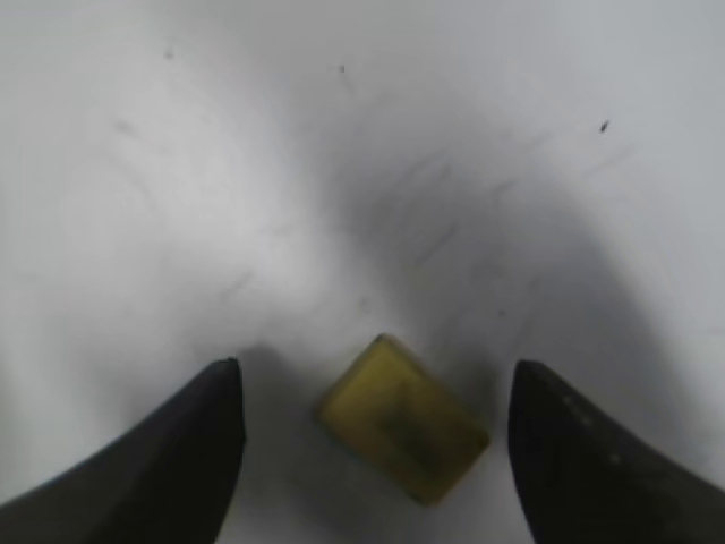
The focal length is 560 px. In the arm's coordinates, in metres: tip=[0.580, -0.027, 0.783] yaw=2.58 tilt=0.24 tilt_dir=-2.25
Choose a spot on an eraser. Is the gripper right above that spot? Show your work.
Eraser: pixel (402, 419)
Spot straight below the gripper: (375, 416)
Offset right in the picture ≈ 0.006 m
Offset up in the picture ≈ -0.001 m
Picture right, in the arm's axes = (cos(yaw), sin(yaw)) = (cos(2.58), sin(2.58)) = (-0.846, 0.533)
Picture up, in the arm's axes = (-sin(yaw), cos(yaw)) = (-0.533, -0.846)
Move = offset right × picture right + offset up × picture up = 0.006 × (-0.846, 0.533) + (-0.001) × (-0.533, -0.846) = (-0.005, 0.004) m
New position = tip + move = (0.580, -0.027) + (-0.005, 0.004) = (0.575, -0.023) m
Distance to move = √((-0.005)² + 0.004²) = 0.006 m
Lined up (within 0.02 m)? 0.006 < 0.02, so yes
